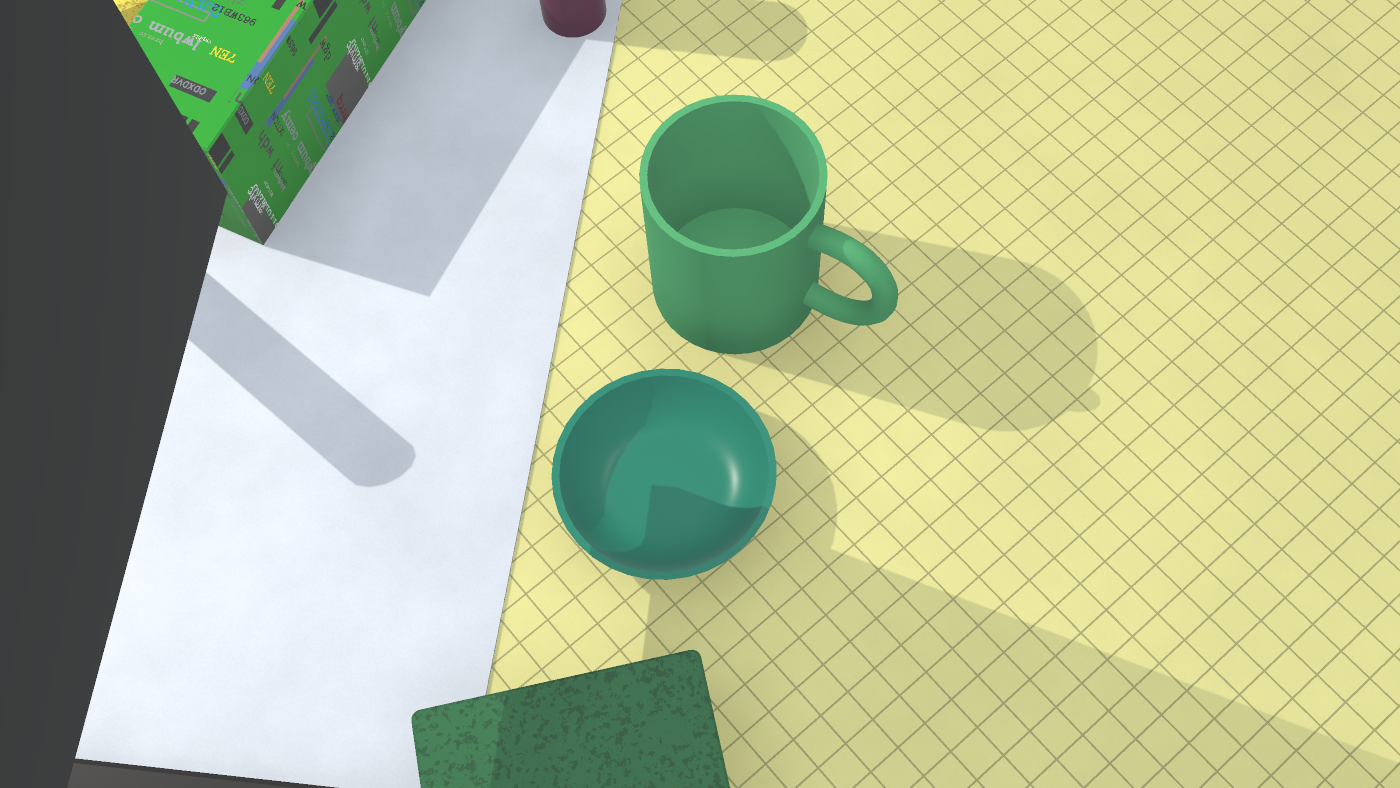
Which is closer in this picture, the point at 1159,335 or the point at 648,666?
the point at 648,666

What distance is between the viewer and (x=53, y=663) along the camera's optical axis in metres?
0.426

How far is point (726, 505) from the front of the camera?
60.5 cm

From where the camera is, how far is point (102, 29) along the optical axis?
0.421 m

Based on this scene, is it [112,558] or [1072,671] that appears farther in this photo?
[1072,671]

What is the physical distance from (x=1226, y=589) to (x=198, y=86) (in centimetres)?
44.2

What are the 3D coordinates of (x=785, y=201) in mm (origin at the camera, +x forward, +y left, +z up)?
(638, -35, 79)

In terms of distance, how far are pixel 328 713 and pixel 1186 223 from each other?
1.316 ft

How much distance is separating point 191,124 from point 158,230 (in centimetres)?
14.4

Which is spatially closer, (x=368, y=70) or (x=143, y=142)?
(x=143, y=142)

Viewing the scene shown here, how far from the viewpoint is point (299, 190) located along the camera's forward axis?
67.1 centimetres

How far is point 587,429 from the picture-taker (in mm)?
610

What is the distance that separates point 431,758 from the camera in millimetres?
537

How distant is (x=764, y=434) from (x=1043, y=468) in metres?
0.112

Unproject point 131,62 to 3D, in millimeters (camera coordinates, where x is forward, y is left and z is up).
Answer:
(440, 161, 94)

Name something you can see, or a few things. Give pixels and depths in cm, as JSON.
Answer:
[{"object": "bowl", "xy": [664, 474], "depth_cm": 61.2}]

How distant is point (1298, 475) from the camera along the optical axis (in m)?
0.608

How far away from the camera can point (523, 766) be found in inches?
21.06
